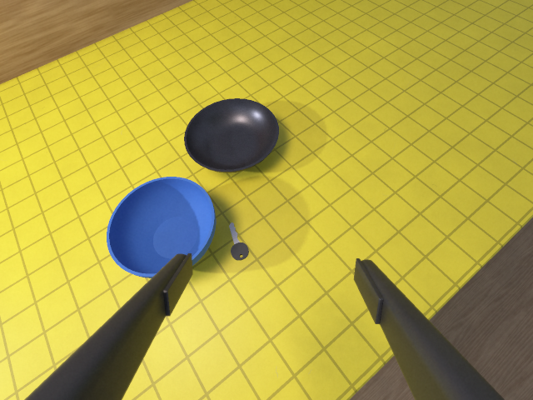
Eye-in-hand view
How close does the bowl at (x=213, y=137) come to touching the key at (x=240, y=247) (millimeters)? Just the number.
63
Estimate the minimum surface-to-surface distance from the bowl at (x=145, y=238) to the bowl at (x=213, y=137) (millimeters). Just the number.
32
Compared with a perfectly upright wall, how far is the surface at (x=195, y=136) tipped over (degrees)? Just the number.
39
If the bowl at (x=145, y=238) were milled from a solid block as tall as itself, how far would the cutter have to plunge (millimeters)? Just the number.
44
